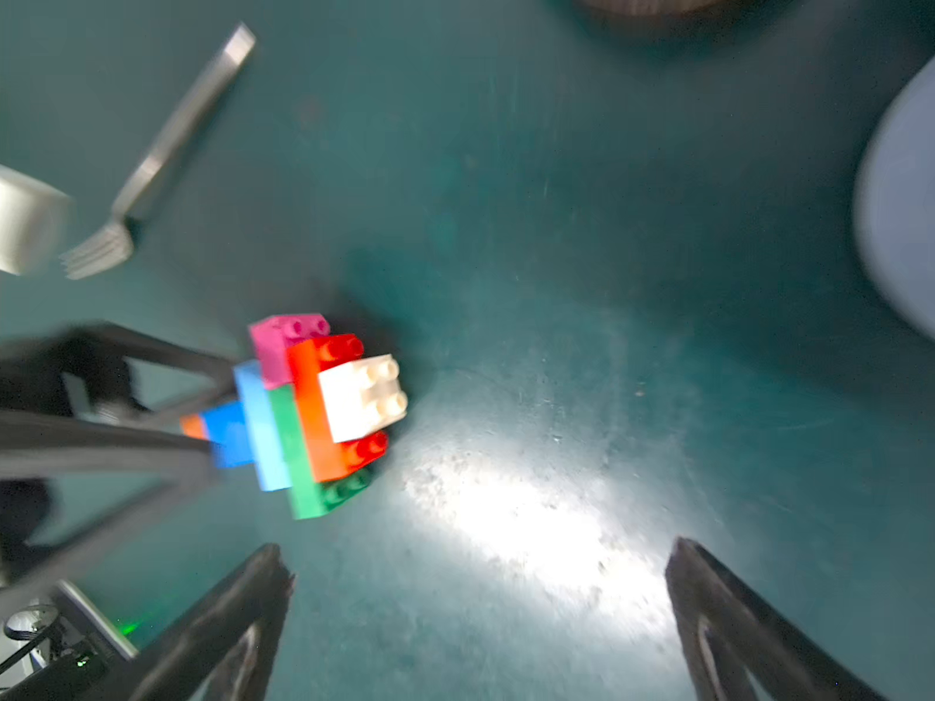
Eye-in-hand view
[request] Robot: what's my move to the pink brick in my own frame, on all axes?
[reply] Estimate: 8.9 cm left, 1.2 cm up and 9.9 cm forward.
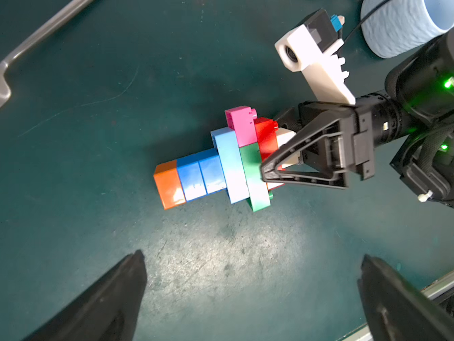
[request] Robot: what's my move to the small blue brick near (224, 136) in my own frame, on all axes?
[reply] Estimate: 2.7 cm left, 0.1 cm up and 12.2 cm forward.
